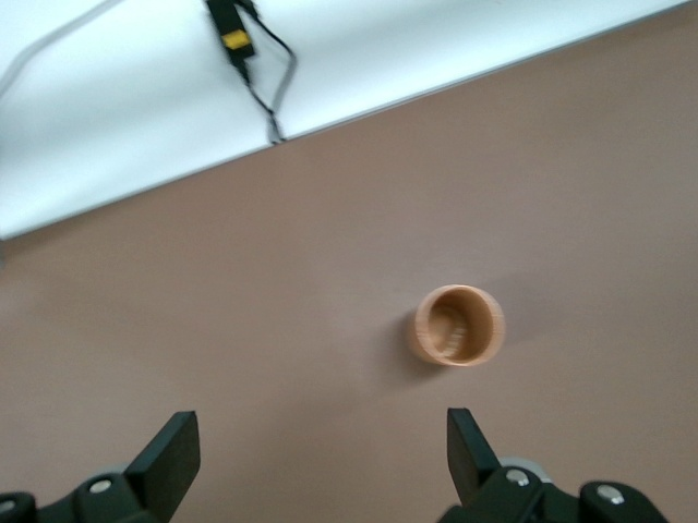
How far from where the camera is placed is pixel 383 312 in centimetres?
54.9

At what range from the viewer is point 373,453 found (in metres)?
0.514

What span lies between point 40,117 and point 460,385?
0.716m

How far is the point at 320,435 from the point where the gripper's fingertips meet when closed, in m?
0.389

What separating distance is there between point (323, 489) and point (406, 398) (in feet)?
0.486

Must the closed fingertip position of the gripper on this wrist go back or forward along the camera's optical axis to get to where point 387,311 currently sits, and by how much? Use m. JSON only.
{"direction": "forward", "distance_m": 0.385}

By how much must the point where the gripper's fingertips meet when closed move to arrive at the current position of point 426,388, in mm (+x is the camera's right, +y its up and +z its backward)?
(105, -97, -364)

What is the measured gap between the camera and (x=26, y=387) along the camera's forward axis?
542mm

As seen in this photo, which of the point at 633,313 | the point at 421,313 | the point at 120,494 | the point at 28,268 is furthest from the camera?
the point at 28,268

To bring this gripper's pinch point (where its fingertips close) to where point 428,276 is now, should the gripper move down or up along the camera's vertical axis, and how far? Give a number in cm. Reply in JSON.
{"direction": "up", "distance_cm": 4.3}

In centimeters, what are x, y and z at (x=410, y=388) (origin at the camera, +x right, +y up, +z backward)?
(7.4, -15.7, -52.8)

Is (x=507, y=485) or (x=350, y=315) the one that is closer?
(x=507, y=485)

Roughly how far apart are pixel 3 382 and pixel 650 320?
0.840 m

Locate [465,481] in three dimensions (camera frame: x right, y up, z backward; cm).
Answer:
(3.4, -6.5, -12.4)

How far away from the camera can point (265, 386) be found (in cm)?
53.4

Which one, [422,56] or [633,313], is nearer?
[633,313]

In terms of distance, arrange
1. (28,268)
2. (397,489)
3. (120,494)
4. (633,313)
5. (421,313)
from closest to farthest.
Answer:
1. (120,494)
2. (421,313)
3. (397,489)
4. (633,313)
5. (28,268)

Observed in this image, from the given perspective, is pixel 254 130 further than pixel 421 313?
Yes

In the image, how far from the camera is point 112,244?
57.8 centimetres

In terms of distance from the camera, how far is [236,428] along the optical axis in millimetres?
524

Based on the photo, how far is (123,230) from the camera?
58.2 cm

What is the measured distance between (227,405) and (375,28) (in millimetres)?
581

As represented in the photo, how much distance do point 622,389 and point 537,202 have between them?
10.25 inches

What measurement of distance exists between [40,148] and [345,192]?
0.457 m

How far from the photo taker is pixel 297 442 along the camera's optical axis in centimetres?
51.9

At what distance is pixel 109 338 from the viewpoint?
21.73 inches

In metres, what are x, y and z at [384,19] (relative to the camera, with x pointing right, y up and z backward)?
(0.050, 0.374, -0.641)
